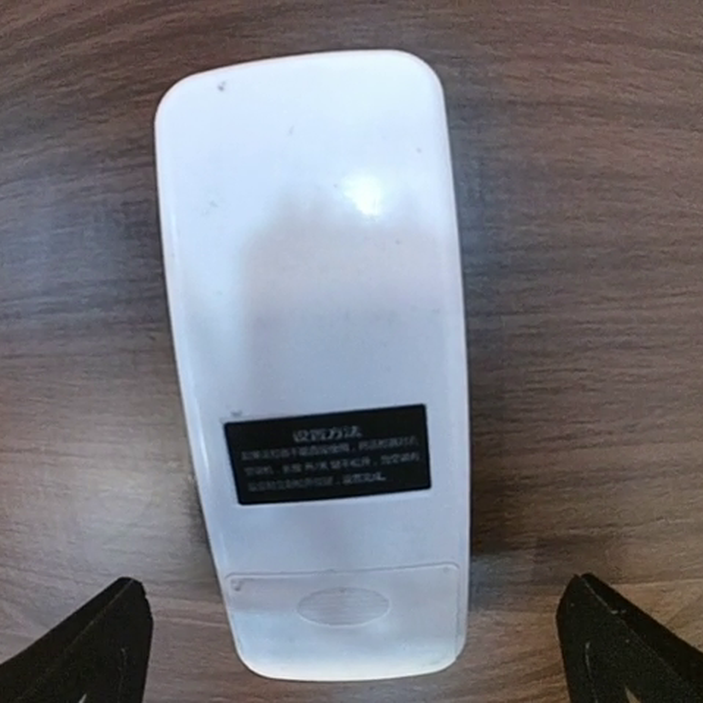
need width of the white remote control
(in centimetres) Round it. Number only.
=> 5
